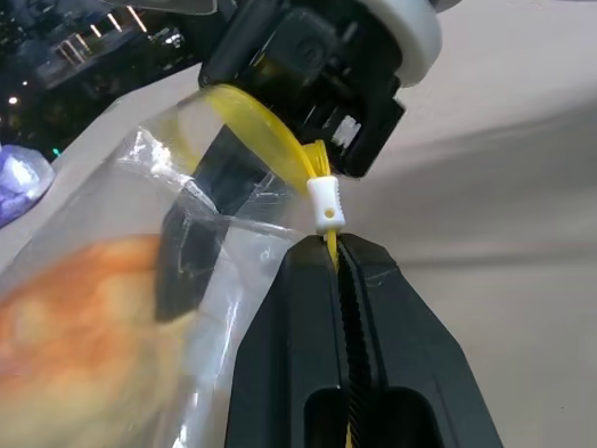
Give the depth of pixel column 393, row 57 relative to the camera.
13.6 centimeters.
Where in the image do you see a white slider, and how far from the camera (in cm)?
column 327, row 203, 10.0 centimeters
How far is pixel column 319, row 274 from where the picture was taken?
7.7 centimeters.
